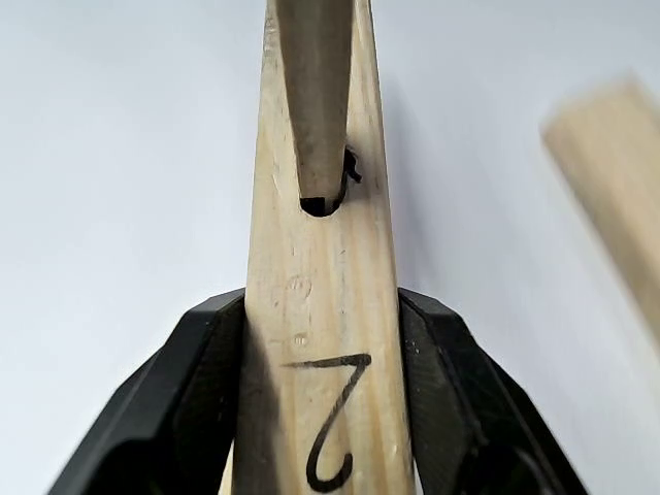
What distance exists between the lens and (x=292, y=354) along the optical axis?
3.08 inches

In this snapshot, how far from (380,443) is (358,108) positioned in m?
0.09

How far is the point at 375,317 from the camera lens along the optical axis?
8.0cm

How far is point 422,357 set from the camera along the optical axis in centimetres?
6.9

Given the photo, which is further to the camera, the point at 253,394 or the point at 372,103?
the point at 372,103

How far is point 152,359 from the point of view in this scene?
6.2cm

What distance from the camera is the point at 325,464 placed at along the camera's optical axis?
7.0 cm

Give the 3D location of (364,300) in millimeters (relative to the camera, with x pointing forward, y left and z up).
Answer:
(81, -9, -8)

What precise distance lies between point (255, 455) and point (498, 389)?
0.05 m

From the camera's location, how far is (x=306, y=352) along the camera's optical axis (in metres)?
0.08

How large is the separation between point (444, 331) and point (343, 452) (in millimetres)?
35

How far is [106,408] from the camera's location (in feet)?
0.18

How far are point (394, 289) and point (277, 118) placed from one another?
0.217ft

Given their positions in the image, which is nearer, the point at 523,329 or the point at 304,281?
the point at 304,281

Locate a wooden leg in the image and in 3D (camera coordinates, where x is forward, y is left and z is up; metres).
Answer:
[320, 309], at (0.081, 0.003, -0.010)

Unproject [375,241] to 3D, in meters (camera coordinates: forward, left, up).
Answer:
(0.086, -0.013, 0.008)

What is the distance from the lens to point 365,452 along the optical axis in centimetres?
7.0
